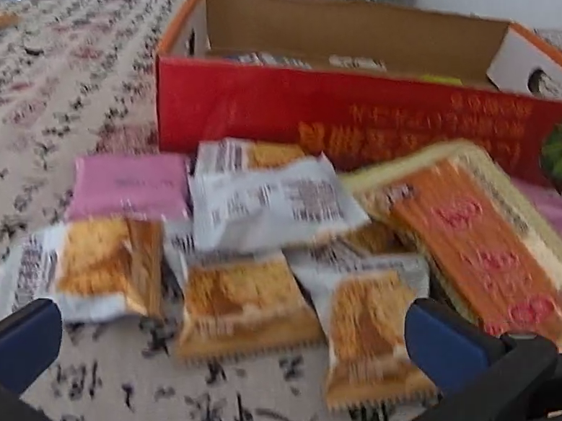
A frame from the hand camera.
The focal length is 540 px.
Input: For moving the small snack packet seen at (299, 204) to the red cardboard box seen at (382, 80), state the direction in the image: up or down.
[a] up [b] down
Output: [a]
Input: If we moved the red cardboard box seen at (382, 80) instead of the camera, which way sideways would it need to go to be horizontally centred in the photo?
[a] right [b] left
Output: [b]
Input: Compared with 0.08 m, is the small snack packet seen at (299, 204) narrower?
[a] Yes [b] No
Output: [a]
